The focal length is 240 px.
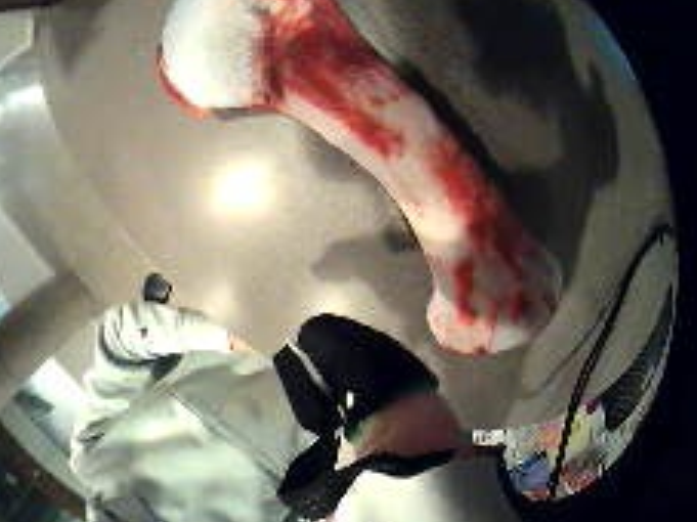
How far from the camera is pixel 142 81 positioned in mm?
66

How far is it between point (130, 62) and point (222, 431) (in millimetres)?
398

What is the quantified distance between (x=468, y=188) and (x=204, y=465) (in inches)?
14.90

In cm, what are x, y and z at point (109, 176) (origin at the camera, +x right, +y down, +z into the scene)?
(-14.4, -5.6, 9.3)

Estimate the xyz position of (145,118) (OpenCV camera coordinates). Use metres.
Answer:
(-0.094, -0.074, 0.077)

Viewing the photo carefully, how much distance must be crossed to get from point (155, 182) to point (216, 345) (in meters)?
0.287

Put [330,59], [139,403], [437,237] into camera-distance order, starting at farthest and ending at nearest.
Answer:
[139,403] → [437,237] → [330,59]

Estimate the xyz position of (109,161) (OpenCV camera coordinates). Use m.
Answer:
(-0.138, -0.064, 0.087)

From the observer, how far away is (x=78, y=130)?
0.073 m

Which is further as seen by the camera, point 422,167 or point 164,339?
point 164,339

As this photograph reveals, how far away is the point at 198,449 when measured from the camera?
21.9 centimetres

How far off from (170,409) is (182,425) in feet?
0.107

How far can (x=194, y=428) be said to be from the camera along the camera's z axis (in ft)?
0.794

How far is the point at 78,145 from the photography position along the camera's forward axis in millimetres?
78

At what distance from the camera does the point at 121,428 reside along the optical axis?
0.199m

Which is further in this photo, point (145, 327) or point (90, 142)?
point (145, 327)

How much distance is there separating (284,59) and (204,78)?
2.4 centimetres

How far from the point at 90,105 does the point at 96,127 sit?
0.015m

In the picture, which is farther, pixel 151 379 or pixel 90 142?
pixel 151 379

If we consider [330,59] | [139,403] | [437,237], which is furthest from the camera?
[139,403]

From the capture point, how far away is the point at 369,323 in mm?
136

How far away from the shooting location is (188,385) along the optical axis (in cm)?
28.9

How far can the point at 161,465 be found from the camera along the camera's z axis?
17.8 cm
